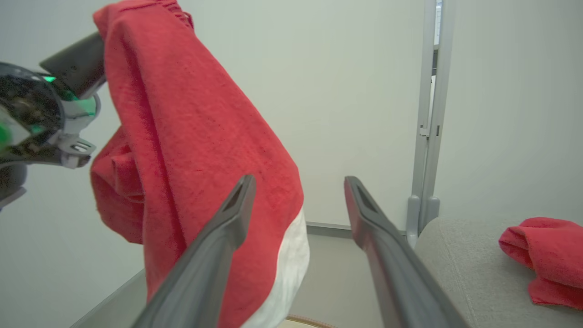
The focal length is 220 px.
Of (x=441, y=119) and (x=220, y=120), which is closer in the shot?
(x=220, y=120)

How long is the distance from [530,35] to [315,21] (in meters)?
0.631

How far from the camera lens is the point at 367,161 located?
83.7cm

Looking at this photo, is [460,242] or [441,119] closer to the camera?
[460,242]

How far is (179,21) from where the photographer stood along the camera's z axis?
0.141 metres

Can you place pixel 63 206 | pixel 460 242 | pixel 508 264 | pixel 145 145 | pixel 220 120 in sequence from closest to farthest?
1. pixel 145 145
2. pixel 220 120
3. pixel 508 264
4. pixel 460 242
5. pixel 63 206

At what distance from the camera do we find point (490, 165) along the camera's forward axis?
709 millimetres

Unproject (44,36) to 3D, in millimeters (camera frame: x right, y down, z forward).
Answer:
(-655, -345, 550)

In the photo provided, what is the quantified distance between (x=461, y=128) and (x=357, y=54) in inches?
16.47

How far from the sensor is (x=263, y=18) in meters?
0.802

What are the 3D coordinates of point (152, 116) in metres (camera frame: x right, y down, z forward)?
(-0.074, -0.026, 0.119)

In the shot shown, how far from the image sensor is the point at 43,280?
0.534m

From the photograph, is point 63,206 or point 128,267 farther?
point 128,267

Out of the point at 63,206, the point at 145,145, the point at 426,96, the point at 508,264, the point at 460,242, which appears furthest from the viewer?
the point at 426,96

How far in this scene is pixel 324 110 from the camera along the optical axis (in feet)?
2.731

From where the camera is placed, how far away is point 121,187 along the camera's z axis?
0.126 m

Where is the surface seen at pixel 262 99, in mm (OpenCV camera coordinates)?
(-109, -261, 894)

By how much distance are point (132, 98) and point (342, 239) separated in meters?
0.974

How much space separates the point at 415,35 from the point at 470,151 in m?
0.414

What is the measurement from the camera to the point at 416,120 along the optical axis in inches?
29.38

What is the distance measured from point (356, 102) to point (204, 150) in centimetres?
75.3

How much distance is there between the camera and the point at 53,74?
0.395ft

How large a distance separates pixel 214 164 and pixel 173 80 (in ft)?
0.172
